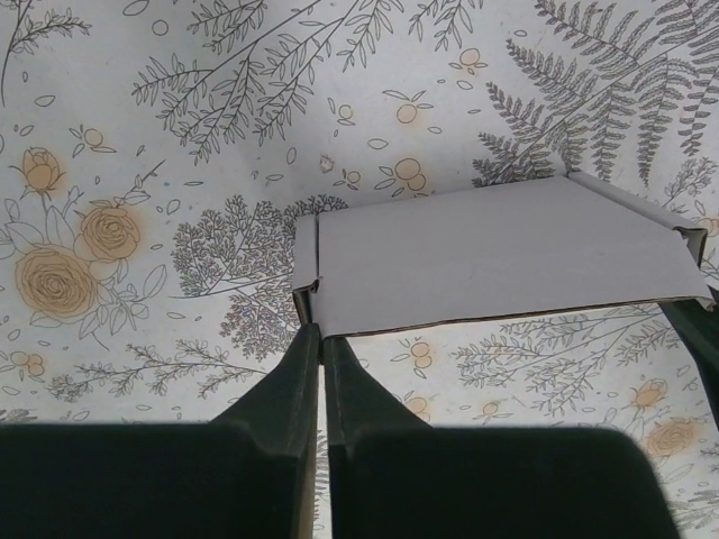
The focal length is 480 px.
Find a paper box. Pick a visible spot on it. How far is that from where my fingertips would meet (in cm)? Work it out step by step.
Where the fingertips would meet: pixel (324, 335), depth ≈ 14.9 cm
Paper box: pixel (548, 246), depth ≈ 15.2 cm
Forward = object depth - fingertip depth = 15.2 - 14.9 = 0.3 cm
Right of the fingertips ≈ 7.1 cm
Down from the fingertips ≈ -2.8 cm
Straight-line distance = √(forward² + right² + down²) = √(0.3² + 7.1² + (-2.8)²) = 7.6 cm
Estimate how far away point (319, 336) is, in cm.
13.5
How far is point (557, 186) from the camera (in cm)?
20.4
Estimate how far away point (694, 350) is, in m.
0.155
